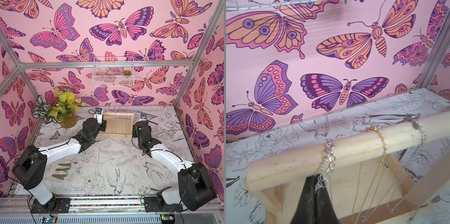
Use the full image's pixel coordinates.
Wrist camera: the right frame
### which is nearer, the spot at pixel (400, 46) or the crossbar at (355, 143)
(A) the crossbar at (355, 143)
(B) the spot at pixel (400, 46)
A

### If you measured from the camera, would the spot at pixel (430, 94) or the spot at pixel (283, 129) be closer?
(A) the spot at pixel (283, 129)
(B) the spot at pixel (430, 94)
A

### What is the Euclidean distance between the spot at pixel (283, 129) and the crossbar at (355, 143)?
(A) 38 cm
(B) 20 cm
A

### What's the camera's distance to the spot at pixel (308, 36)?
(A) 34 cm
(B) 70 cm
(C) 17 cm
A

### For this image, determine the depth of the spot at pixel (250, 62).
(A) 16 cm
(B) 30 cm
(C) 54 cm
B

### Which is further into the scene, the spot at pixel (357, 150) or the spot at pixel (228, 215)?
(A) the spot at pixel (357, 150)
(B) the spot at pixel (228, 215)
B

